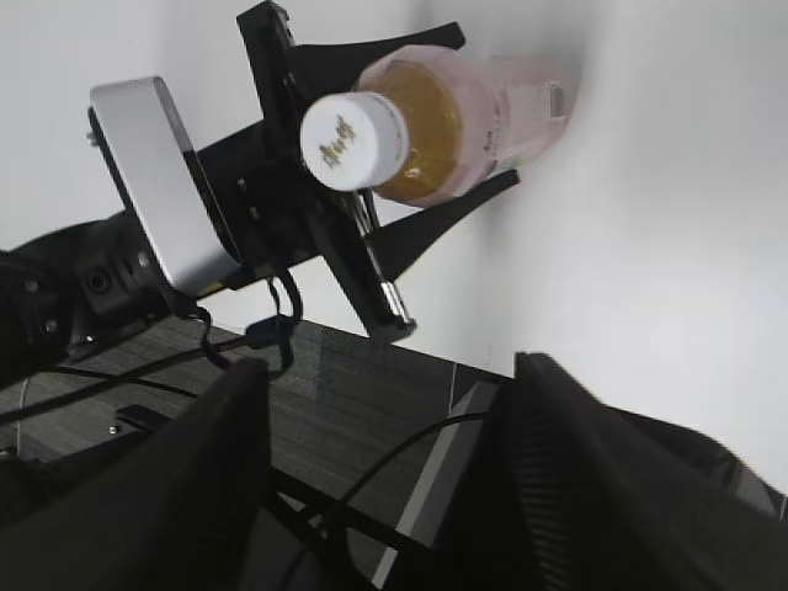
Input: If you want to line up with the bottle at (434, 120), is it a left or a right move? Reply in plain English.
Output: Right, that's it.
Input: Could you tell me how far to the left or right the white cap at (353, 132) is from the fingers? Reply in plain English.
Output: Should be 9 millimetres left.
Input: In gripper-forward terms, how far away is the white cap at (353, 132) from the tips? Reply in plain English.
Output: Roughly 83 millimetres.
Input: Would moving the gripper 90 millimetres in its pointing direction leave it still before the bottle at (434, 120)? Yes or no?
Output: yes
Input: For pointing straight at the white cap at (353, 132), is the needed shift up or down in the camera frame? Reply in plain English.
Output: Looks like up.
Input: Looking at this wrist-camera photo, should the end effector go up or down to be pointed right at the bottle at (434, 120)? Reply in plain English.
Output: Up, toward the bottle at (434, 120).
